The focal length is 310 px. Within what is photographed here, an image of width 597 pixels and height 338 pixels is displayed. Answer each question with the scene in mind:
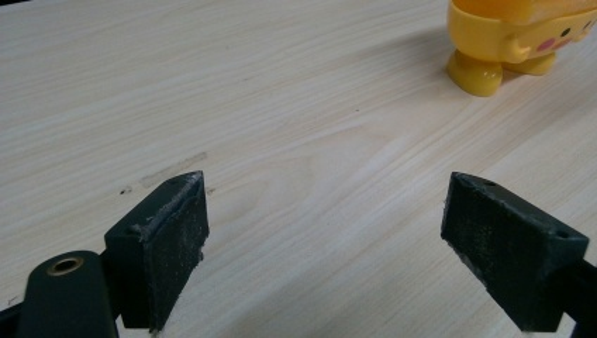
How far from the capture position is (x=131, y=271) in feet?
0.215

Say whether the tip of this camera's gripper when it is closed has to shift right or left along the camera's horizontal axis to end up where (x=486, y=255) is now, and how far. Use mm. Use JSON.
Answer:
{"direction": "right", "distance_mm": 37}

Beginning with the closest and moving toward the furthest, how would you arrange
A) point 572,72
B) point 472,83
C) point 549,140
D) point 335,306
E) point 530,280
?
point 530,280 → point 335,306 → point 549,140 → point 472,83 → point 572,72

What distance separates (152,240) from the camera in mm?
66

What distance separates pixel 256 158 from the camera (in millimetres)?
187

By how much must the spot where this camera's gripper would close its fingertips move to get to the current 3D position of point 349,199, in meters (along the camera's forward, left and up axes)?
(0.056, -0.019, -0.009)

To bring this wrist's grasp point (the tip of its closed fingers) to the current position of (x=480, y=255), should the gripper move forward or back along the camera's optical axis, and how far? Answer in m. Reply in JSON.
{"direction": "back", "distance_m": 0.036}

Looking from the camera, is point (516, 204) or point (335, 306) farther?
point (335, 306)

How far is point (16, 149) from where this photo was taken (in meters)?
0.189

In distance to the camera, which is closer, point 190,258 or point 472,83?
point 190,258

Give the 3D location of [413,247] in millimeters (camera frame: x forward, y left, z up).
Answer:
(152, -57, -39)

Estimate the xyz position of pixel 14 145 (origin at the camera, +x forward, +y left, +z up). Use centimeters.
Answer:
(19.1, 17.9, 1.5)

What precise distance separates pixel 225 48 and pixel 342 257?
20.6 cm

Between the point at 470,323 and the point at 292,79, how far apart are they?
190 millimetres

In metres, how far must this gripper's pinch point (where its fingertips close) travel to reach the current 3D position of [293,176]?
0.067

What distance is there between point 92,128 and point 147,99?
0.041 metres

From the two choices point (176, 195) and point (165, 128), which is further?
point (165, 128)

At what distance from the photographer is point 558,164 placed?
0.615 feet

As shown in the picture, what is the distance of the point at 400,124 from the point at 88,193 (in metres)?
0.196

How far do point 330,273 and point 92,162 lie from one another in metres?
0.155

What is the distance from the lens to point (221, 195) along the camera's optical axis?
17.0cm

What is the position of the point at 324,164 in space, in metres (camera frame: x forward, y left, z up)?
(0.185, -0.016, 0.003)

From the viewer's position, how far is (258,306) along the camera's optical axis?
13.4cm

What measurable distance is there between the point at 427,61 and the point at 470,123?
0.251 feet

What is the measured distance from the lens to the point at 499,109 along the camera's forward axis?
219 mm

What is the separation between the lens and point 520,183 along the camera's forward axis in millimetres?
178

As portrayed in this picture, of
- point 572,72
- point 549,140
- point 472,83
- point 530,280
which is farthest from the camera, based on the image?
point 572,72
